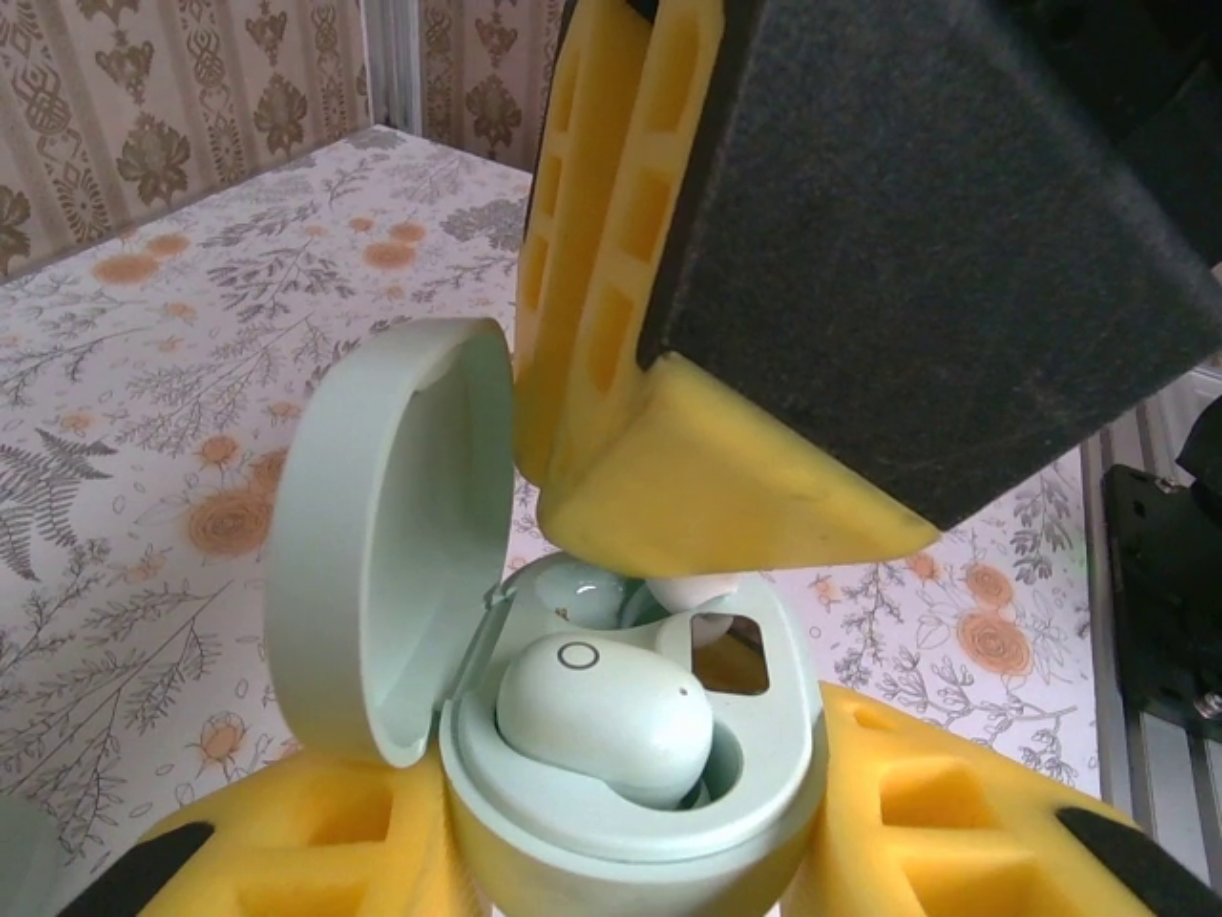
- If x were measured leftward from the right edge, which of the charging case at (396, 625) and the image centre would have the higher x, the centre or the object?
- the object
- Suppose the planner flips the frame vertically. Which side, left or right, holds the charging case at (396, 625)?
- left
